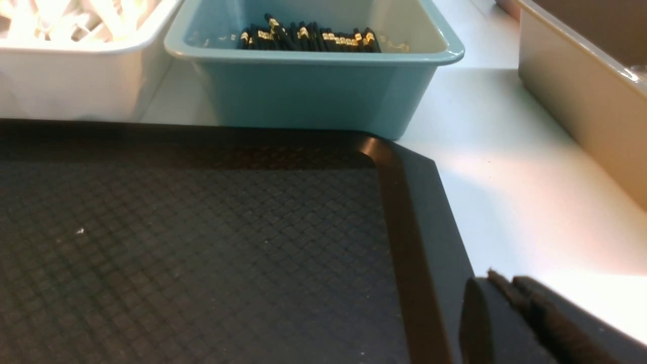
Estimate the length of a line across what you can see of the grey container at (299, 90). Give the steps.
True size ≈ 18.9 cm
Edges: (195, 69), (435, 69)
Size in the image = 435 − 195 = 240 px
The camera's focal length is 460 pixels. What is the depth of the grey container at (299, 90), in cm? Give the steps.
Depth = focal length × true size / size in the image = 460 × 18.9 / 240 = 36.2 cm
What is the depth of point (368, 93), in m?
0.385
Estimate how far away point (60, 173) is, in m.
0.350
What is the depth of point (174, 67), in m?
0.507
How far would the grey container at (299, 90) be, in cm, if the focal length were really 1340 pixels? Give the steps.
Depth = focal length × true size / size in the image = 1340 × 18.9 / 240 = 105.5 cm
